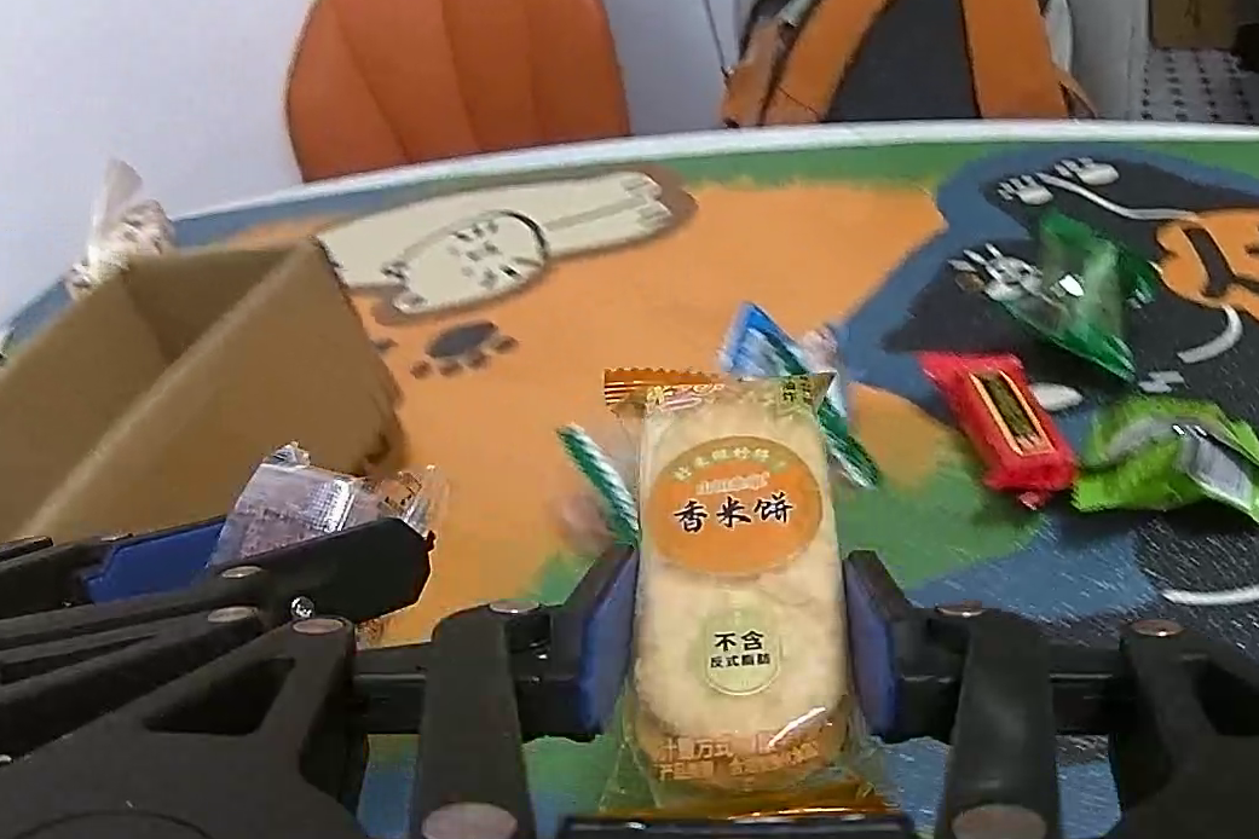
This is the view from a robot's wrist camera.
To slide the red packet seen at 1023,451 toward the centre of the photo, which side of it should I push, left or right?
Right
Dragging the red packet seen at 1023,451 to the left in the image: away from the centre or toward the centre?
Toward the centre
